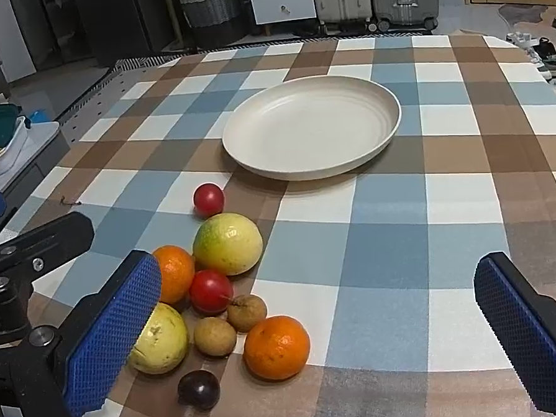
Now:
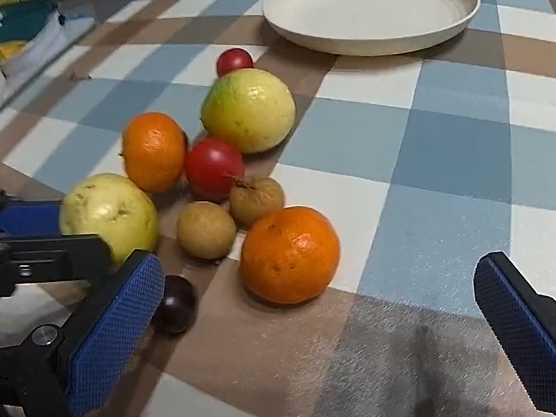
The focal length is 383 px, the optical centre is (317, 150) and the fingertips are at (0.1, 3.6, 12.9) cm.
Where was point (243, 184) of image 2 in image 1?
[237, 303]
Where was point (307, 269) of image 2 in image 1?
[290, 357]
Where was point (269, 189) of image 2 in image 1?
[256, 305]
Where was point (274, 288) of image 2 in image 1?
[270, 370]
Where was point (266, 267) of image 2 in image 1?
[264, 359]
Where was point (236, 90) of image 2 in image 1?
[218, 236]
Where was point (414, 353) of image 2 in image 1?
[370, 399]
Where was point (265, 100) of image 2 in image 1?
[240, 240]
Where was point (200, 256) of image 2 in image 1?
[214, 354]
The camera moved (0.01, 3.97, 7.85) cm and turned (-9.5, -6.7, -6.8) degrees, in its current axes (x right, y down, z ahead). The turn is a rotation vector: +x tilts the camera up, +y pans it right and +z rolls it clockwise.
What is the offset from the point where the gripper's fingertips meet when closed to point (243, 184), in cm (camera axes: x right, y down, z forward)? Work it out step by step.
Match in image 1: (237, 303)
Lens distortion: too large to triangulate
Depth ~ 17.6 cm
Right of the camera = (x - centre x) * depth / focal length = (243 - 317) * 17.6 / 383 = -3.4 cm
Down from the camera = (y - centre y) * depth / focal length = (184 - 150) * 17.6 / 383 = 1.6 cm
Offset = (right, down, depth) - fingertips = (-3.4, 1.6, 17.6) - (0.1, 3.6, 12.9) = (-3.5, -2.0, 4.7) cm
Between the fingers? no
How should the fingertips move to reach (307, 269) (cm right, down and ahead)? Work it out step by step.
Match in image 1: (290, 357)
Lens distortion: too large to triangulate
Depth ~ 13.7 cm
Right of the camera = (x - centre x) * depth / focal length = (307 - 317) * 13.7 / 383 = -0.4 cm
Down from the camera = (y - centre y) * depth / focal length = (269 - 150) * 13.7 / 383 = 4.3 cm
Offset = (right, down, depth) - fingertips = (-0.4, 4.3, 13.7) - (0.1, 3.6, 12.9) = (-0.5, 0.7, 0.8) cm
Between the fingers? maybe
